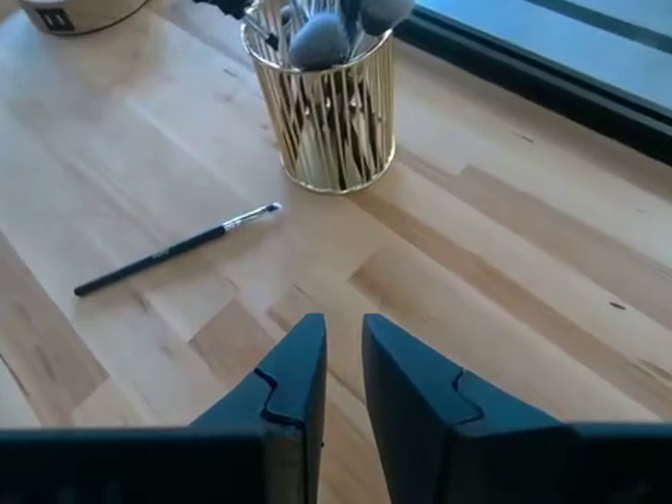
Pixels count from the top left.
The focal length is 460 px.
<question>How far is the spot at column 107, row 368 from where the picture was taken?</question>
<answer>Maybe 25.3 cm.</answer>
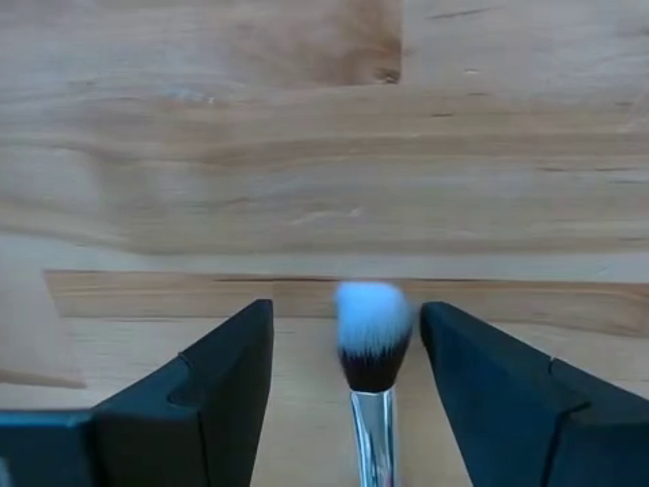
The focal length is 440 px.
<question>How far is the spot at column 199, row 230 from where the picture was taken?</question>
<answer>Maybe 10.6 cm.</answer>
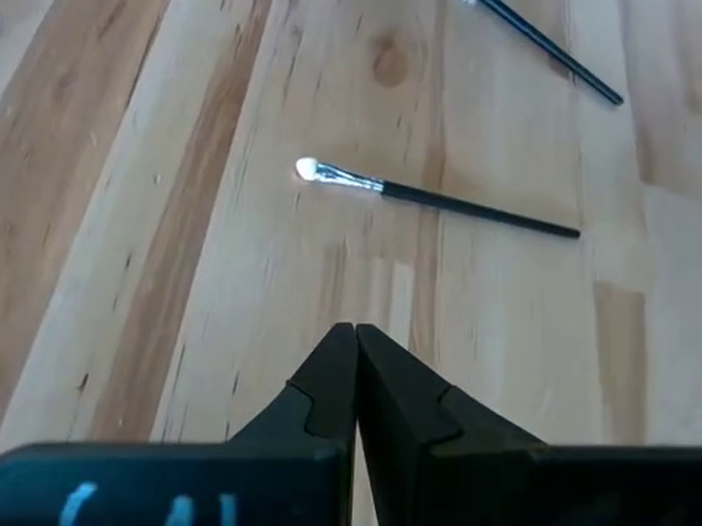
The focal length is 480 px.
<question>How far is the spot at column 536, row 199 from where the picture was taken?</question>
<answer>Maybe 24.2 cm.</answer>
